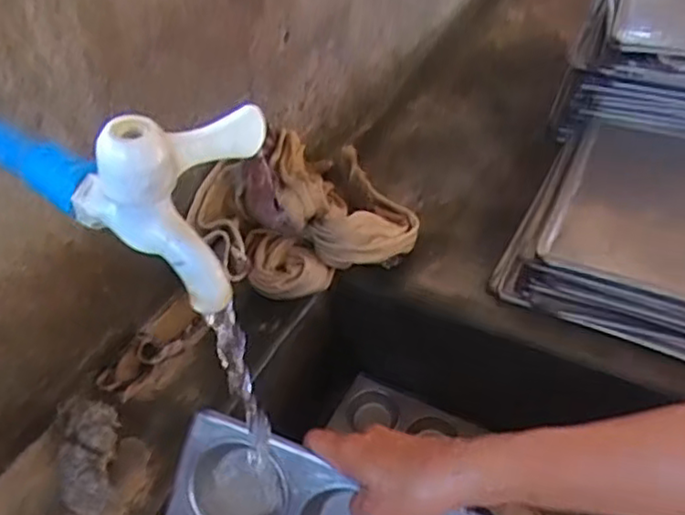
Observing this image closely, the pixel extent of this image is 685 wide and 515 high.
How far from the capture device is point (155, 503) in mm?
568

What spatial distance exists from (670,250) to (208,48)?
0.608 meters

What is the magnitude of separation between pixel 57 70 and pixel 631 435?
47.7cm

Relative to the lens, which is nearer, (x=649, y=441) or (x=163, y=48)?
(x=649, y=441)

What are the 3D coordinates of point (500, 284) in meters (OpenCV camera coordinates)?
(0.175, 0.030, 0.724)

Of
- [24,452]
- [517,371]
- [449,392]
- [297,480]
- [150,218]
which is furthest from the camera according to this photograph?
[449,392]

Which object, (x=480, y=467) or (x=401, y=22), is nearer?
(x=480, y=467)

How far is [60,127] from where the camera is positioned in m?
0.526

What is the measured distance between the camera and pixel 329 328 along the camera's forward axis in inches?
31.24

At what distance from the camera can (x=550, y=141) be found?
96.3cm

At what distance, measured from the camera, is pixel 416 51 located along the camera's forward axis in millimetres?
1159

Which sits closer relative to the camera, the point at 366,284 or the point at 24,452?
the point at 24,452

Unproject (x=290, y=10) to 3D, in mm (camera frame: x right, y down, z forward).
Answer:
(-61, -292, 778)

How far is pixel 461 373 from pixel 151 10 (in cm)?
49.5

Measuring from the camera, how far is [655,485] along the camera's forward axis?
369 millimetres

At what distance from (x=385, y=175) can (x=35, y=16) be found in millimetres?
509

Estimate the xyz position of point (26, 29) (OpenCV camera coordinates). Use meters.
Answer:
(-0.226, -0.163, 0.476)

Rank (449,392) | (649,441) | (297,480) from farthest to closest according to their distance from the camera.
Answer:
(449,392)
(297,480)
(649,441)

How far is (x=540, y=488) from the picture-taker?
1.259ft

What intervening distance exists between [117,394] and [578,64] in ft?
2.334

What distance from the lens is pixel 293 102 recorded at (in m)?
0.860

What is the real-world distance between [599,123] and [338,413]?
1.733ft

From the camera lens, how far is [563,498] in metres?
0.384
